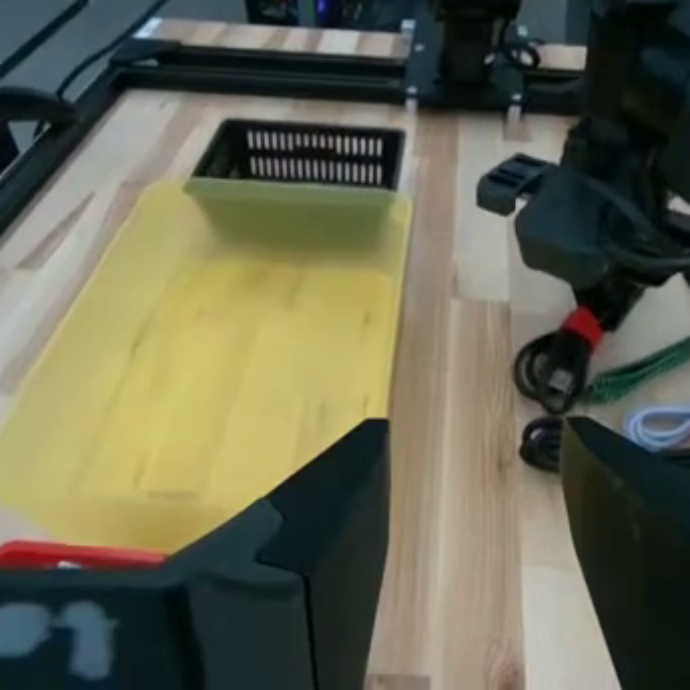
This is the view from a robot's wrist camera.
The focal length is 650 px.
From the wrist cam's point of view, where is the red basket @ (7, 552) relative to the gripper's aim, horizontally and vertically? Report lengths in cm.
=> 18.6 cm to the left / 12.3 cm down
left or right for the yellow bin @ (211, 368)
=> left
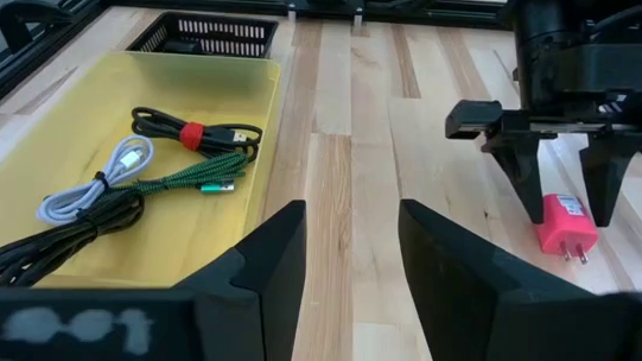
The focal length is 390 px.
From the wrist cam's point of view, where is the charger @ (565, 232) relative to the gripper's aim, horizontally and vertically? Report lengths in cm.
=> 18.0 cm to the right / 10.6 cm down
